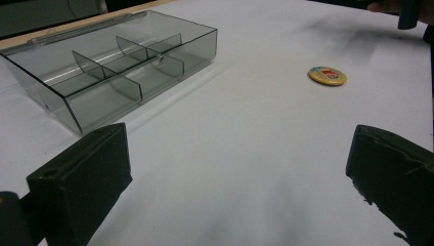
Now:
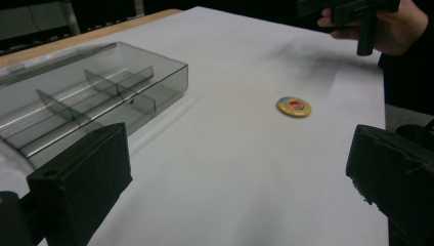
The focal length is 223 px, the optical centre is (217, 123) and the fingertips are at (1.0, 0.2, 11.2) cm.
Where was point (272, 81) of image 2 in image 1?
[305, 52]
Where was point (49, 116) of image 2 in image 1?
[81, 73]
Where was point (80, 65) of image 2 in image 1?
[112, 30]
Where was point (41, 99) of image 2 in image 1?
[76, 60]
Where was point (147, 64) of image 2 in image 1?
[176, 31]
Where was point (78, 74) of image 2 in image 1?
[110, 39]
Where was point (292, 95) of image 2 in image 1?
[326, 65]
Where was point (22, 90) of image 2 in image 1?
[59, 50]
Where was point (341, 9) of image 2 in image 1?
out of view
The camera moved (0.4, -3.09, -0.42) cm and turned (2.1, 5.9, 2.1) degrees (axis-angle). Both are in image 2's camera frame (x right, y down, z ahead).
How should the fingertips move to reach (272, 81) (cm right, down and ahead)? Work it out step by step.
Same point in image 1: (305, 52)
Lens distortion: small
Corrected for the turn = (305, 52) rotated by (-2.1, -5.9, -2.1) degrees = (276, 60)
Disparity in y = 60 - 81 = -21 px
Pixels from centre = 60 - 123 = -63 px
Depth = (focal length * move down - pixels from centre * move ahead) / disparity = (223 * (-3.09) - (-63) * (-0.42)) / (-21) = (-689.07 - 26.46) / (-21) = -715.53 / (-21) = 34.1 cm
Right of the camera = (x - centre x) * depth / focal length = (272 - 217) * 34.1 / 223 = 8.4 cm
Down from the camera = (y - centre y) * depth / focal length = (81 - 123) * 34.1 / 223 = -6.4 cm
From the fingertips = (right, down, depth) - fingertips = (8.4, -6.4, 34.1) - (1.0, 0.2, 11.2) = (7.4, -6.6, 22.9) cm
Is that point where the fingertips would close? no
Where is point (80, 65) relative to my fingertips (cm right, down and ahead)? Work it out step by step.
Same point in image 1: (112, 30)
Lens distortion: small
Corrected for the turn = (112, 30) rotated by (-2.1, -5.9, -2.1) degrees = (81, 39)
Disparity in y = 39 - 65 = -26 px
Pixels from centre = 39 - 123 = -84 px
Depth = (focal length * move down - pixels from centre * move ahead) / disparity = (223 * (-3.09) - (-84) * (-0.42)) / (-26) = (-689.07 - 35.28) / (-26) = -724.35 / (-26) = 27.9 cm
Right of the camera = (x - centre x) * depth / focal length = (80 - 217) * 27.9 / 223 = -17.1 cm
Down from the camera = (y - centre y) * depth / focal length = (65 - 123) * 27.9 / 223 = -7.3 cm
From the fingertips = (right, down, depth) - fingertips = (-17.1, -7.3, 27.9) - (1.0, 0.2, 11.2) = (-18.1, -7.5, 16.7) cm
Is that point where the fingertips would close? no
